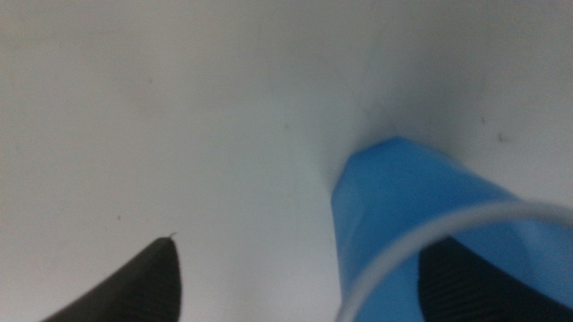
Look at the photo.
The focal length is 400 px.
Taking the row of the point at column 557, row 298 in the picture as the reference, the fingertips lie above it.
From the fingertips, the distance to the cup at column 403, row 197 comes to 4.9 cm.
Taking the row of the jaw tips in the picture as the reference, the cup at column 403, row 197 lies above it.
